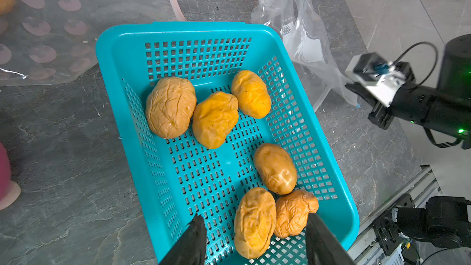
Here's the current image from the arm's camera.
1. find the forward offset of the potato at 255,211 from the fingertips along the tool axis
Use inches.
~4.8 in.
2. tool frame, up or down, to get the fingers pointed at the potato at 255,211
Down.
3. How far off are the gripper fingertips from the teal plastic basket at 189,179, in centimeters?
~22.1 cm.
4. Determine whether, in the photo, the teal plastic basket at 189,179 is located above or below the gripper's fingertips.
Above.
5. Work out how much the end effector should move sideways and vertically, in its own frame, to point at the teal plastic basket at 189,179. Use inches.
Left 4.1 in and down 4.6 in.
